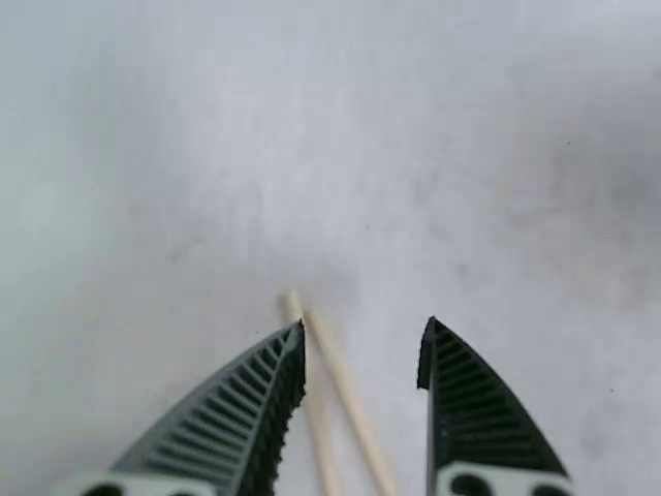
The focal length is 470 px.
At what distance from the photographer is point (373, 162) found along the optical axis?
16.1 cm

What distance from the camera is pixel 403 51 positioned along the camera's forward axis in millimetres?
164

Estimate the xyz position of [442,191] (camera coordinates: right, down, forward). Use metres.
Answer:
(0.041, -0.017, 0.158)

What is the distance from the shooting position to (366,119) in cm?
16.2

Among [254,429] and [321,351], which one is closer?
[254,429]

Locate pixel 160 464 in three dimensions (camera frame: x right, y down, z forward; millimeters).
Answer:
(-28, 38, 81)

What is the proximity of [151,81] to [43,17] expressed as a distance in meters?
0.051

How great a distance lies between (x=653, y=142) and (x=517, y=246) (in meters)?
0.055

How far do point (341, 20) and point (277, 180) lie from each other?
0.062 m

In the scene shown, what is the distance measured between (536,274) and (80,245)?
0.516 ft

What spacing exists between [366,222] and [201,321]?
0.217 feet

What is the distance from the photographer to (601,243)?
15.2 cm

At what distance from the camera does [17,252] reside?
17.0 cm

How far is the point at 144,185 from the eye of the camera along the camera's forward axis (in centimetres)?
16.8

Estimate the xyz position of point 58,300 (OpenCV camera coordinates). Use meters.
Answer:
(-0.093, 0.021, 0.168)

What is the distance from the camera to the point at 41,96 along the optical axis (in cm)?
17.5

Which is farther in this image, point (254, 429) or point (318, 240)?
point (318, 240)

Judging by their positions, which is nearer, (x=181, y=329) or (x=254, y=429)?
(x=254, y=429)

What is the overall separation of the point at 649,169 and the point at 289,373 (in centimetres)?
13.3

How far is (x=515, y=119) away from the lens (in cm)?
15.8

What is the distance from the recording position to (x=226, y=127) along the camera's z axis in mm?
167
